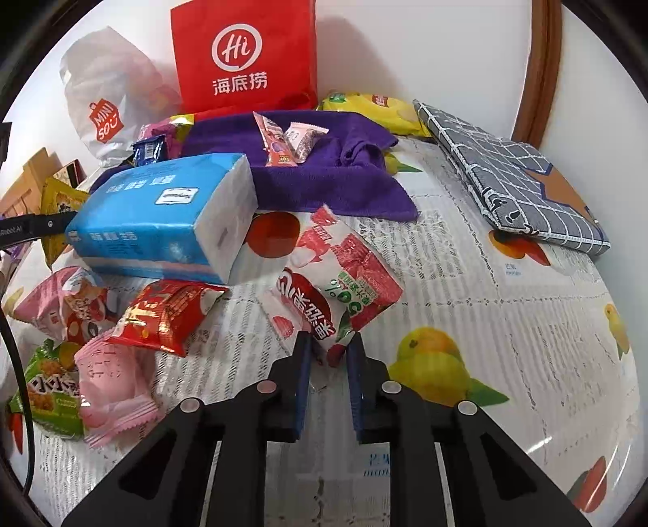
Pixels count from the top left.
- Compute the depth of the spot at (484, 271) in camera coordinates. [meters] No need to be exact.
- The spot at (484, 271) sits about 0.16 m away.
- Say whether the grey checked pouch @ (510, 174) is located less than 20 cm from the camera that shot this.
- nope
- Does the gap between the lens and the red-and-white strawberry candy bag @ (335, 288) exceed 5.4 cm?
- yep
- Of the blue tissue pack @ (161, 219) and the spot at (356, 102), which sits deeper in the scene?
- The spot at (356, 102).
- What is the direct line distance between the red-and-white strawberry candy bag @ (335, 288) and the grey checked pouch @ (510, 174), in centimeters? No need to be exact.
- They're about 32 cm apart.
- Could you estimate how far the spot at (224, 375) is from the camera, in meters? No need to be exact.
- Looks like 0.12 m.
